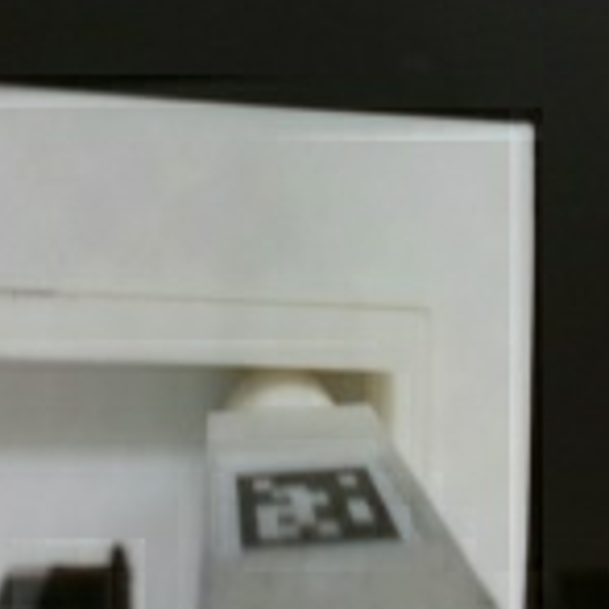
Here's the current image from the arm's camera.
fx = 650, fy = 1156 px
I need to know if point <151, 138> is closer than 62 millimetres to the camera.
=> no
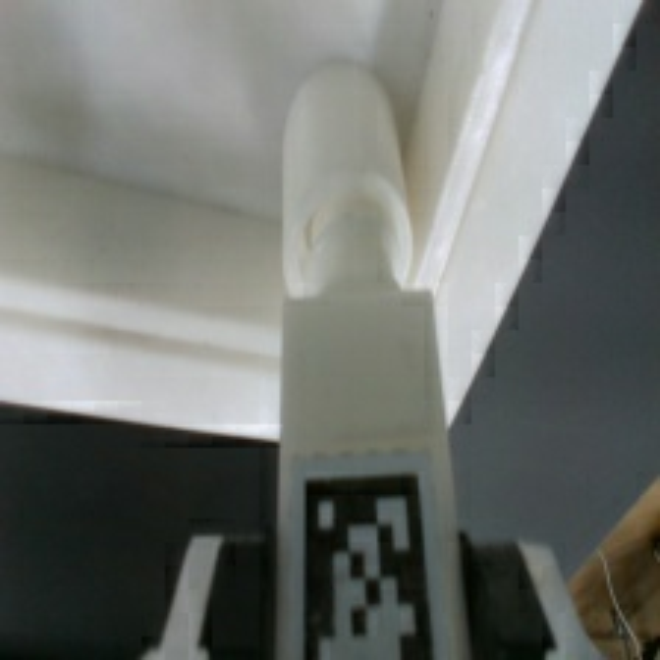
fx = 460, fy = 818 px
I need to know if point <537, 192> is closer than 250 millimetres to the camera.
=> yes
